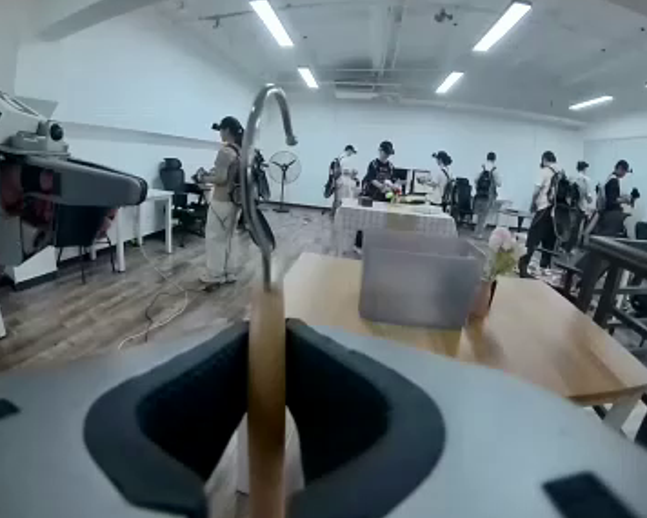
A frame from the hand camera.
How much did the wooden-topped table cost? I can't tell its price from the photo.
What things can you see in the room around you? People, tables, a fan, a grey bin, flowers, chairs, ceiling lights and a metal hook
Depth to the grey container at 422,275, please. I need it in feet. ~2.6 feet
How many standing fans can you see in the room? One
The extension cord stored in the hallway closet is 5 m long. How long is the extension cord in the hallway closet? The extension cord in the hallway closet is 5 m long.
